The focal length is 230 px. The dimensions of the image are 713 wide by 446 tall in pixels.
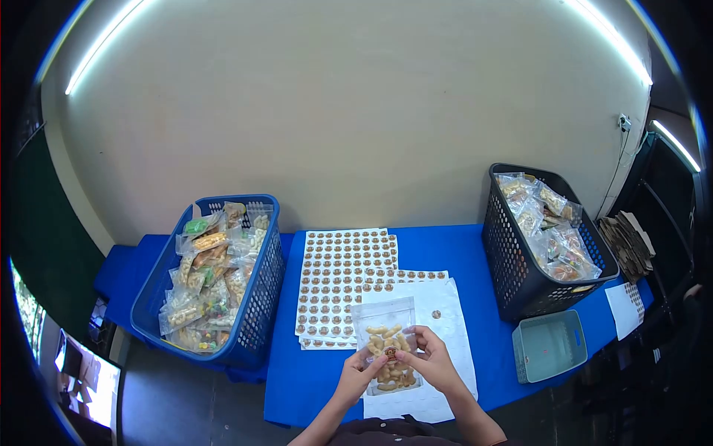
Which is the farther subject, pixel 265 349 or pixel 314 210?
pixel 314 210

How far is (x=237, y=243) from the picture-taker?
2.235 feet

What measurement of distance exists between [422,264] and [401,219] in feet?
0.708

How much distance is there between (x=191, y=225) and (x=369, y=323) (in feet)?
2.394

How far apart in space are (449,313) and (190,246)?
0.949 m

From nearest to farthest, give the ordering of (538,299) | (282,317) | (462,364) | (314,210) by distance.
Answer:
(538,299) → (462,364) → (282,317) → (314,210)

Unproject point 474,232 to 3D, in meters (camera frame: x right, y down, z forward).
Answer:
(0.536, 0.026, 0.978)

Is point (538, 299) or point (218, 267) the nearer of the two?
point (538, 299)

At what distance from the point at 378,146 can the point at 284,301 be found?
0.638m

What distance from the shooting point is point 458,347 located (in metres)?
0.617

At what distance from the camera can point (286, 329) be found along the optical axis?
2.184 feet

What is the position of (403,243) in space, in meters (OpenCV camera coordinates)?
(0.181, 0.074, 0.952)

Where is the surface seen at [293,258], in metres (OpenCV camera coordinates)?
(-0.268, 0.128, 0.882)

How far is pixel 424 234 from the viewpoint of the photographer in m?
0.989

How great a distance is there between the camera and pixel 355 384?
0.301 meters

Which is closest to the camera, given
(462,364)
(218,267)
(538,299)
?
(538,299)

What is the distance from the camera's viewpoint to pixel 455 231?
99.2cm

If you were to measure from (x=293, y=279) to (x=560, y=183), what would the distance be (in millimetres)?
1201

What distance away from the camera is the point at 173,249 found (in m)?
0.633

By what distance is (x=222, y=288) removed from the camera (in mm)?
605

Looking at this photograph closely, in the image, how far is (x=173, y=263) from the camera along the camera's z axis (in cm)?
61.0

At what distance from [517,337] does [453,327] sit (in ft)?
0.786
